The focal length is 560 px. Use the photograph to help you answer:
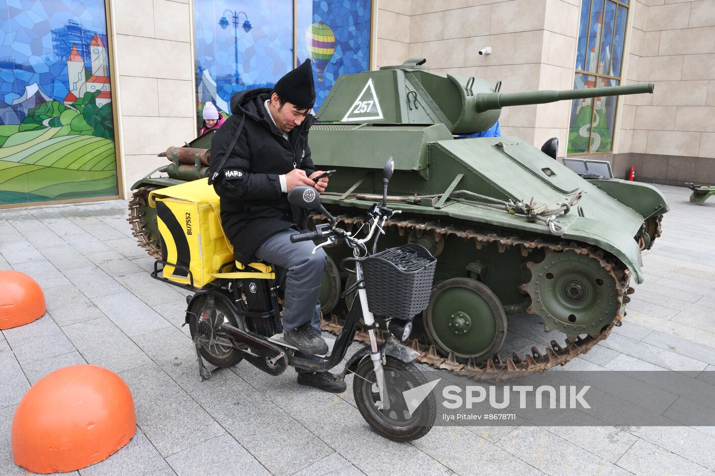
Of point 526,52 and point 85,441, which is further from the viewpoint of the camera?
point 526,52

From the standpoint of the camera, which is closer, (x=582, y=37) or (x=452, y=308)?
(x=452, y=308)

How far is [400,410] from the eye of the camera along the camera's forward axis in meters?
3.47

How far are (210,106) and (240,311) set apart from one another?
262 inches

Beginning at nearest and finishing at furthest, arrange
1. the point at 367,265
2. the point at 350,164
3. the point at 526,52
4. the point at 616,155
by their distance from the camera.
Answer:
the point at 367,265 < the point at 350,164 < the point at 526,52 < the point at 616,155

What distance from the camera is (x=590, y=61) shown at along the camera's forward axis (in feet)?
54.3

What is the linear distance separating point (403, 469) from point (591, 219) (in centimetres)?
244

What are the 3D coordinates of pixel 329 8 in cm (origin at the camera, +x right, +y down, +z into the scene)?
(-73, -603, 1469)

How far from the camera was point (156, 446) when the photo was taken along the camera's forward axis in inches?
133

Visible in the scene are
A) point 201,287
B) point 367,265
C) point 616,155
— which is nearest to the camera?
point 367,265

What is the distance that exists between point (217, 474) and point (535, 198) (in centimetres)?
326

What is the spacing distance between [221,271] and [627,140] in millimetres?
19063

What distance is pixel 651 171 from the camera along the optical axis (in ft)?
62.7

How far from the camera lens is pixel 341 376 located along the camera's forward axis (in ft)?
11.9

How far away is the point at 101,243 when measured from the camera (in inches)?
330

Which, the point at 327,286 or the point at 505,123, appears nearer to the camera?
the point at 327,286

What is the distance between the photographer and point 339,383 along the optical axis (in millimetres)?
3967

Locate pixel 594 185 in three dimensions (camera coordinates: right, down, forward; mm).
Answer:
(2768, -611, 6508)

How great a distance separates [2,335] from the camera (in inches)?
197

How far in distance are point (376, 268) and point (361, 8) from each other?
46.2ft

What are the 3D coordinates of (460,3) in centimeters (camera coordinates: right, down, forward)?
(292, -666, 1582)

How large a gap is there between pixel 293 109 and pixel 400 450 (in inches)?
87.1

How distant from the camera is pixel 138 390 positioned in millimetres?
4059
